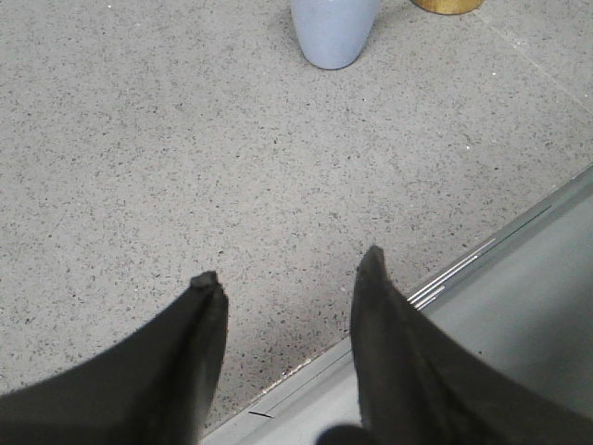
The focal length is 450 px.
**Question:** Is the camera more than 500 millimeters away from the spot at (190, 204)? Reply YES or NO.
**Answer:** NO.

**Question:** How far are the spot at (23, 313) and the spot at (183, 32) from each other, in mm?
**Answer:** 275 millimeters.

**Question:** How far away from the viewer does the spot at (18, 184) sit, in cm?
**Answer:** 36.2 centimeters.

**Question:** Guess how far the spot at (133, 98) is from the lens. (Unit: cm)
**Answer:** 39.8 centimeters.

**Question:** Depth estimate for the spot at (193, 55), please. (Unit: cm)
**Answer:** 41.8 centimeters.

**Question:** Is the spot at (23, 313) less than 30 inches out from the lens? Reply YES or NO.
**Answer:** YES.

